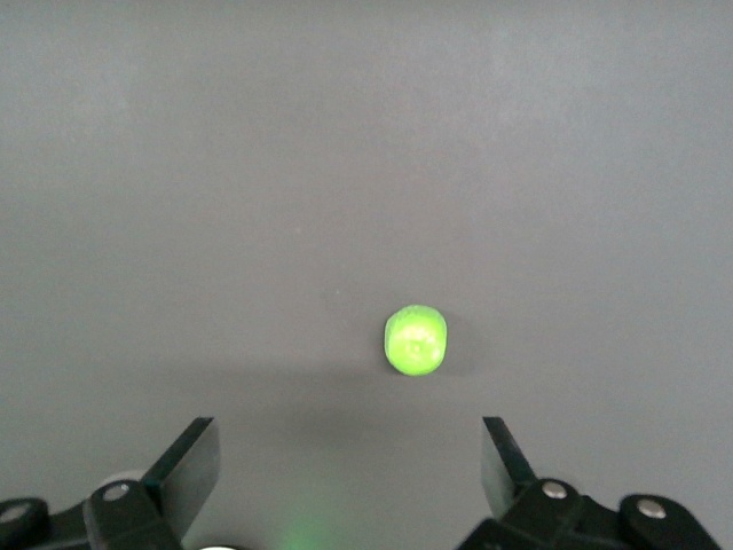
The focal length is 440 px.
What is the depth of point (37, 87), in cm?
52.2
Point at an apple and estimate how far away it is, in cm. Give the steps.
Pixel: (417, 339)
Endpoints: (415, 305), (415, 376)
Apparent size = 376 - 305 = 71 px
Actual size ≈ 7.8 cm
Depth = focal length × actual size / apparent size = 440 × 7.8 / 71 = 48.3 cm
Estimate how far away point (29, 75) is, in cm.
52.1
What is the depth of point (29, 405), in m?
0.580
